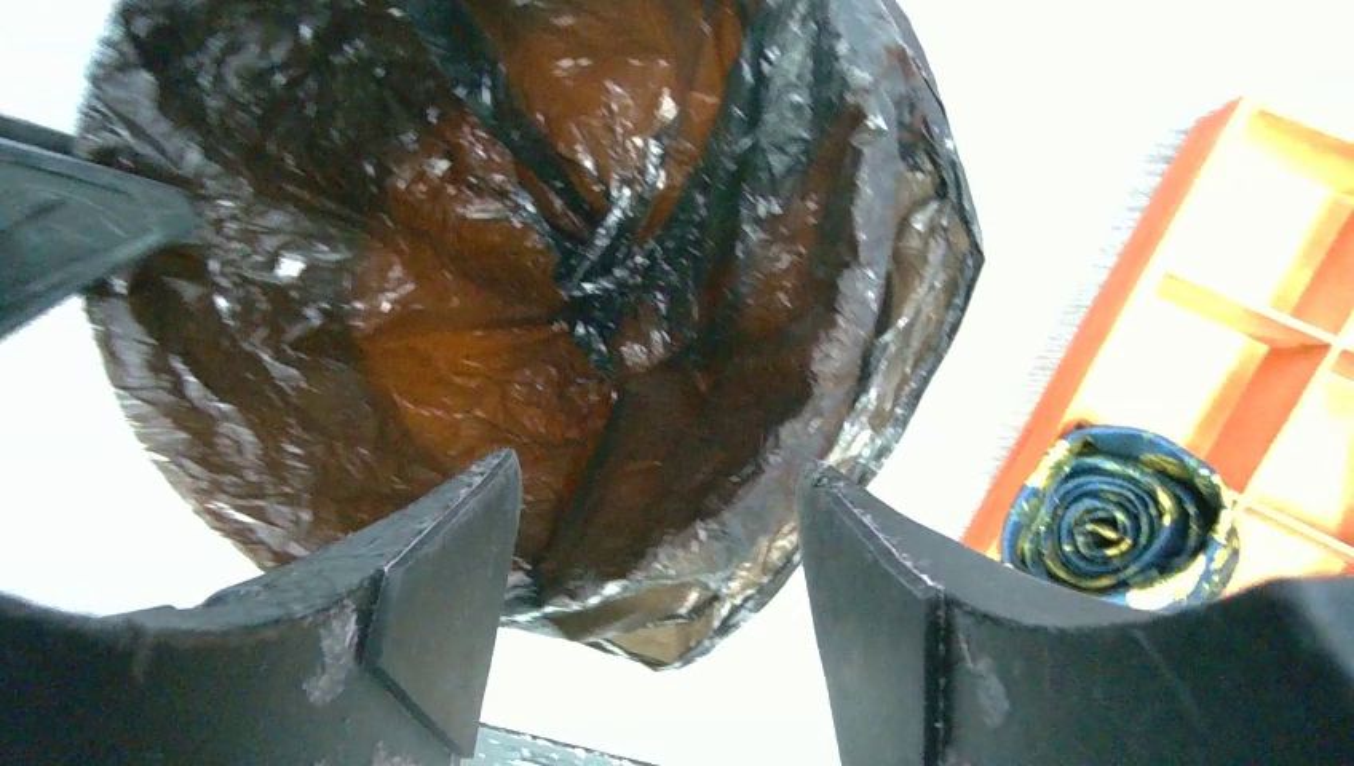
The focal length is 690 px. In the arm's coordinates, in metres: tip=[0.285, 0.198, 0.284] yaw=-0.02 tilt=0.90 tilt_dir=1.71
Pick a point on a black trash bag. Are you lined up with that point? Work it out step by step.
Black trash bag: at (585, 243)
Going straight down, the gripper lands at: (700, 451)
Offset right in the picture ≈ -0.081 m
Offset up in the picture ≈ 0.097 m
Picture right, in the arm's axes = (cos(yaw), sin(yaw)) = (cos(-0.02), sin(-0.02)) = (1.000, -0.020)
Picture up, in the arm's axes = (-sin(yaw), cos(yaw)) = (0.020, 1.000)
Move = offset right × picture right + offset up × picture up = -0.081 × (1.000, -0.020) + 0.097 × (0.020, 1.000) = (-0.079, 0.099) m
Goal = tip + move = (0.285, 0.198) + (-0.079, 0.099) = (0.206, 0.297) m
Distance to move = √((-0.079)² + 0.099²) = 0.127 m
Lined up (within 0.02 m)? 0.127 ≥ 0.02, so no
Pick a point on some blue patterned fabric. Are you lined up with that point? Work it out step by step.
Blue patterned fabric: at (1121, 527)
Going straight down, the gripper lands at: (700, 451)
Offset right in the picture ≈ 0.184 m
Offset up in the picture ≈ -0.046 m
Picture right, in the arm's axes = (cos(yaw), sin(yaw)) = (cos(-0.02), sin(-0.02)) = (1.000, -0.020)
Picture up, in the arm's axes = (-sin(yaw), cos(yaw)) = (0.020, 1.000)
Move = offset right × picture right + offset up × picture up = 0.184 × (1.000, -0.020) + (-0.046) × (0.020, 1.000) = (0.183, -0.050) m
Goal = tip + move = (0.285, 0.198) + (0.183, -0.050) = (0.468, 0.148) m
Distance to move = √(0.183² + (-0.050)²) = 0.190 m
Lined up (within 0.02 m)? 0.190 ≥ 0.02, so no
